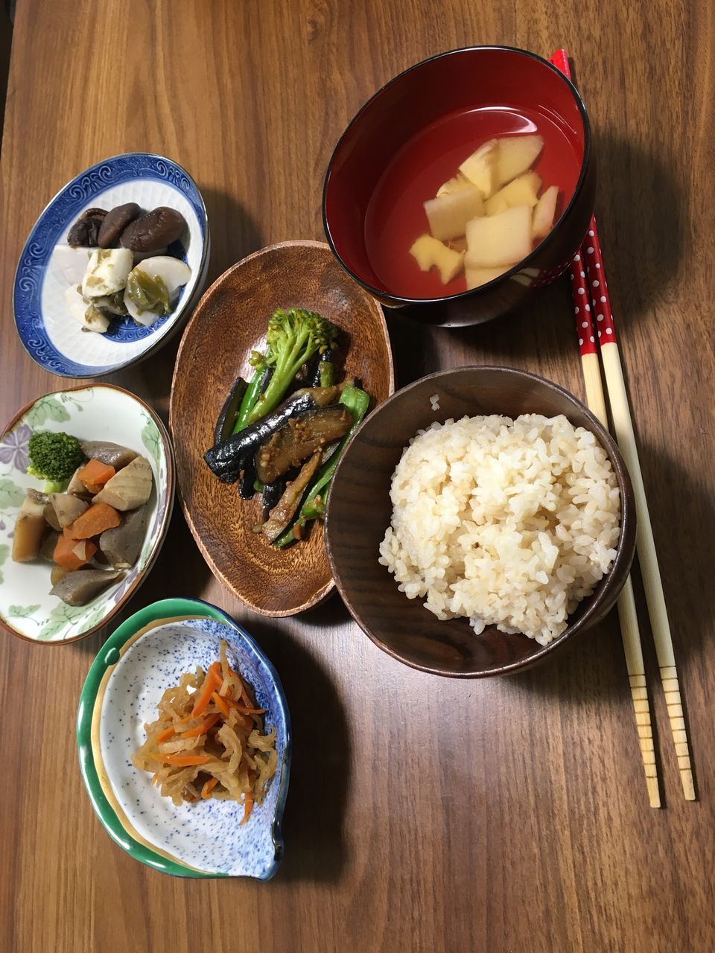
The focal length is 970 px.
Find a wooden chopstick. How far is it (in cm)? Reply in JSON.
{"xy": [625, 593], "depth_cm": 25.9}
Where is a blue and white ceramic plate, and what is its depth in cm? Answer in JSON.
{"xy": [123, 732], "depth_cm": 31.7}
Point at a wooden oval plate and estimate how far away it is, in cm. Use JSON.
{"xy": [211, 384], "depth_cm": 33.1}
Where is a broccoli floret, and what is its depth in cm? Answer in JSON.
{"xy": [291, 351], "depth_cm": 31.5}
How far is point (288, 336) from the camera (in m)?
0.315
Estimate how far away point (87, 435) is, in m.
0.346
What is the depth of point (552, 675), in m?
0.272
